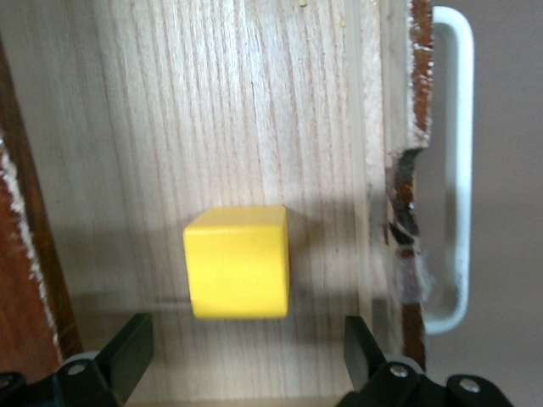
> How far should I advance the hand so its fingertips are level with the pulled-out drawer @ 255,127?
Roughly 0.046 m
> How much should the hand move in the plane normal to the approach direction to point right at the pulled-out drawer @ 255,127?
Right: 0.001 m and up: 0.102 m
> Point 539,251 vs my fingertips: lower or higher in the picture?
Higher
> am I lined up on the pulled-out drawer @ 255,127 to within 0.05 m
No
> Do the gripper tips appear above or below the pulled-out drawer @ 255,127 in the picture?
Below
